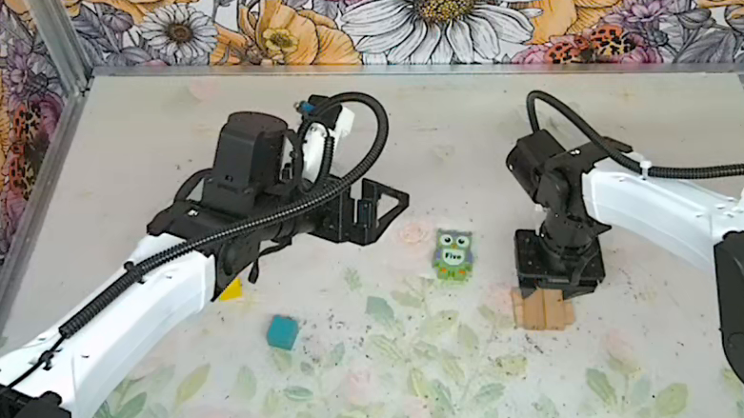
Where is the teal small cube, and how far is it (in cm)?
(281, 329), 94.1 cm
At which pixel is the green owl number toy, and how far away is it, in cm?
(452, 252), 99.6 cm
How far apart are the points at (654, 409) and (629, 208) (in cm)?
35.9
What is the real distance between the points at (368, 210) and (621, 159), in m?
0.25
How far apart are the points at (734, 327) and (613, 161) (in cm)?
18.8
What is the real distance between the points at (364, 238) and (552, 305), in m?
0.33
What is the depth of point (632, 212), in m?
0.65
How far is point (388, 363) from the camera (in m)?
0.91
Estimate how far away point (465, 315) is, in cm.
95.7
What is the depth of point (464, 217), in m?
1.06
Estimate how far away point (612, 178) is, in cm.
67.4
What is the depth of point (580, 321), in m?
0.95
